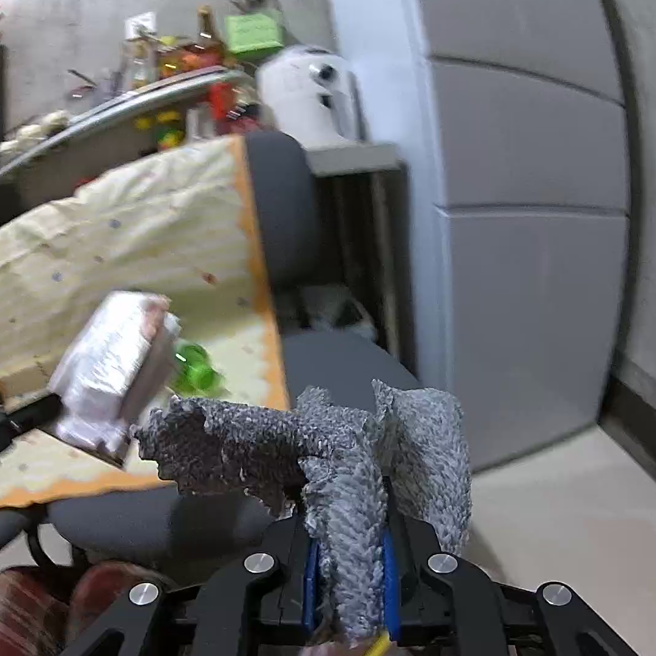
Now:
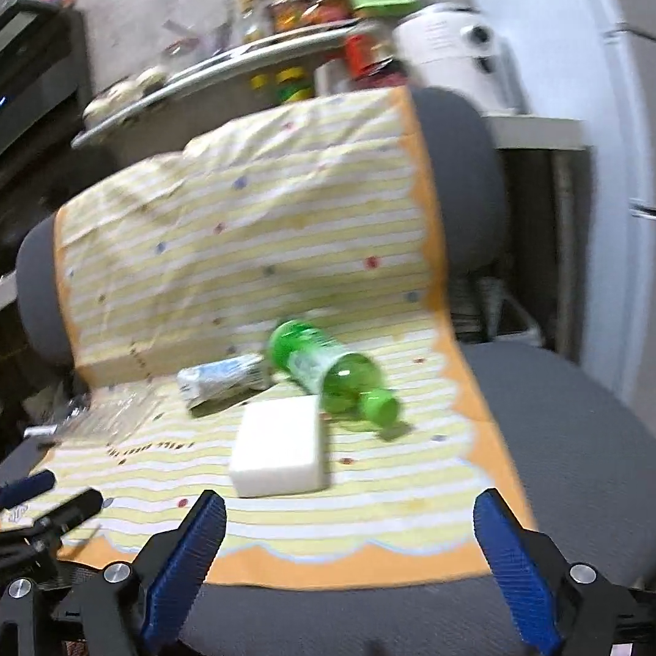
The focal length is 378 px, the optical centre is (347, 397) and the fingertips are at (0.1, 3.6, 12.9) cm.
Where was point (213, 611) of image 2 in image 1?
[83, 509]
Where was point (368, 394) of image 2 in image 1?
[194, 369]
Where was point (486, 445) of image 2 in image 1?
[275, 398]
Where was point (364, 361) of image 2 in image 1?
[198, 349]
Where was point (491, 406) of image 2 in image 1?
[286, 374]
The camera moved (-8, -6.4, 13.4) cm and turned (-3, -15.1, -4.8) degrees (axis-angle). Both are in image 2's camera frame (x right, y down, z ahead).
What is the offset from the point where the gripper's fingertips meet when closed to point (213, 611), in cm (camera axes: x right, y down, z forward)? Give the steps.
Match in image 1: (83, 509)
Lens distortion: too large to triangulate
Depth by eye ≈ 20.2 cm
Right of the camera ≈ -8.5 cm
Down from the camera ≈ 13.6 cm
Offset = (right, down, depth) - fingertips = (-8.5, 13.6, 20.2) - (0.1, 3.6, 12.9) = (-8.6, 10.0, 7.3) cm
Between the fingers? no
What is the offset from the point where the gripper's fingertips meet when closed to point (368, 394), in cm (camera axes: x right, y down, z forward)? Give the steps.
Match in image 1: (194, 369)
Lens distortion: too large to triangulate
Depth by eye ≈ 31.7 cm
Right of the camera = (x - centre x) · depth / focal length = (368 - 347) · 31.7 / 378 = 1.8 cm
Down from the camera = (y - centre y) · depth / focal length = (394 - 397) · 31.7 / 378 = -0.3 cm
Offset = (right, down, depth) - fingertips = (1.8, -0.3, 31.7) - (0.1, 3.6, 12.9) = (1.7, -3.9, 18.8) cm
Between the fingers? no
